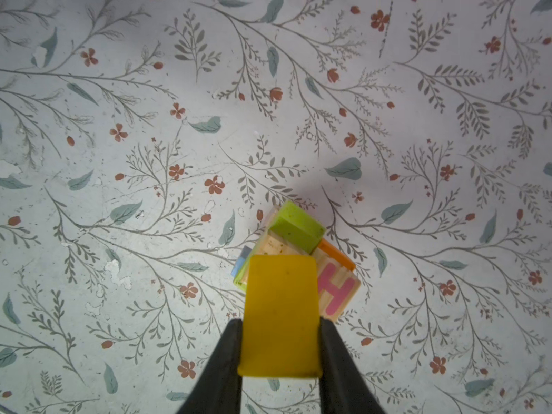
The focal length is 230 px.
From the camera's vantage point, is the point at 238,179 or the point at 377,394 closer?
the point at 238,179

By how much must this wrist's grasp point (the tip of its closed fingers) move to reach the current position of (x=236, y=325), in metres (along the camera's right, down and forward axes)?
(-0.016, -0.007, -0.008)

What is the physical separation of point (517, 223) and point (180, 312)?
33.6 centimetres

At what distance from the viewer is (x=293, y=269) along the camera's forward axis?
0.324 ft

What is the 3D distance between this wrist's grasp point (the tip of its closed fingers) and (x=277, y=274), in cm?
2.2

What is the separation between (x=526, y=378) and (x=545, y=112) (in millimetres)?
252

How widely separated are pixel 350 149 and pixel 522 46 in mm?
182

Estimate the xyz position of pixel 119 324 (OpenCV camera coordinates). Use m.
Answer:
(-0.147, 0.104, 0.224)

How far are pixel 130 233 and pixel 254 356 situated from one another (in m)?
0.18

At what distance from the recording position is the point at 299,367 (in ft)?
0.27

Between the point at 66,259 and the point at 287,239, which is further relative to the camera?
the point at 66,259

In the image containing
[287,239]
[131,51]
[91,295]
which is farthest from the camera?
[91,295]

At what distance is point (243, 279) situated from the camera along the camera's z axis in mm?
143

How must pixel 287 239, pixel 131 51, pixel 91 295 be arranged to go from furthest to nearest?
pixel 91 295 → pixel 131 51 → pixel 287 239

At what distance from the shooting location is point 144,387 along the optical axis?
231 millimetres

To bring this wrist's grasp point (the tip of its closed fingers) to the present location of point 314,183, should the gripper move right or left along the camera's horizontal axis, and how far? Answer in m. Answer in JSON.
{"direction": "right", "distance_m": 0.035}

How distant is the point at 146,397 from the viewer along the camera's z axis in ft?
0.76

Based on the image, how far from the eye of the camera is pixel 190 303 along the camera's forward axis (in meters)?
0.22

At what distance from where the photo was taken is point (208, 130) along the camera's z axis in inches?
8.15

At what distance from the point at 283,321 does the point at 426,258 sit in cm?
19.7

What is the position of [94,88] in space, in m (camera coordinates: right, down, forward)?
(-0.157, -0.096, 0.202)

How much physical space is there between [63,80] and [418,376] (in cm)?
42.1

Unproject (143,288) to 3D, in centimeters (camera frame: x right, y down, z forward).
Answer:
(-12.4, 7.1, 22.1)

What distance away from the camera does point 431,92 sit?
0.679ft

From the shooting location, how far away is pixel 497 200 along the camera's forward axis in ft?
0.72

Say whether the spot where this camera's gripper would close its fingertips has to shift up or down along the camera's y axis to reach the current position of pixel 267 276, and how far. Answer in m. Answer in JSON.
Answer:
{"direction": "up", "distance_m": 0.021}
